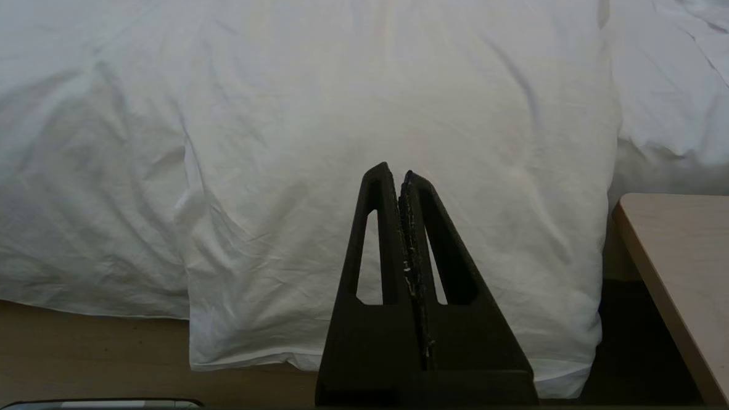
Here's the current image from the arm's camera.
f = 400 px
camera range to the light wooden bedside table at (695,286):
30.7cm
camera range to pixel (127,177):
44.7cm
camera range to pixel (283,176):
36.1cm
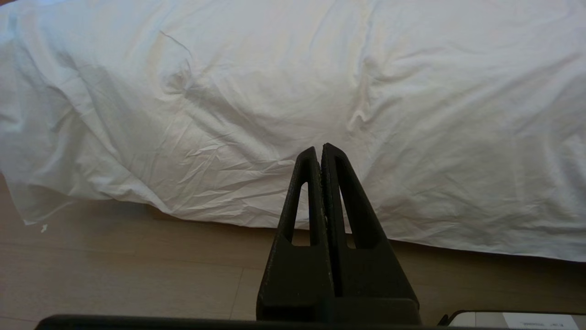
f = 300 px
camera range to the floor at (114,266):
86.8cm
camera range to pixel (527,247):
52.5cm
camera range to pixel (363,73):
45.9cm
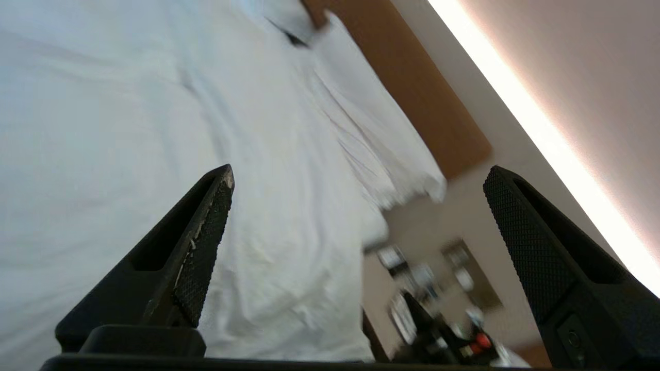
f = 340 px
camera range to the duvet at (103,128):
41.1cm
camera range to pixel (291,350):
65.8cm
camera range to pixel (152,94):
51.0cm
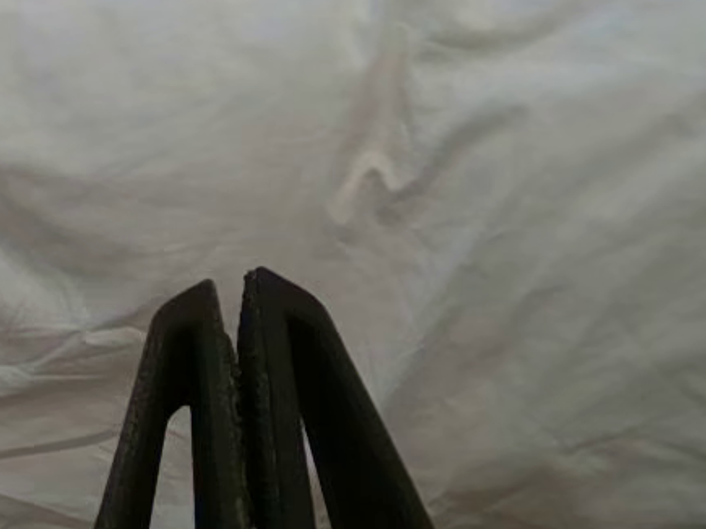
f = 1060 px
camera range to pixel (159,249):
48.1cm
camera range to pixel (526,377):
50.9cm
camera range to pixel (43,432):
53.3cm
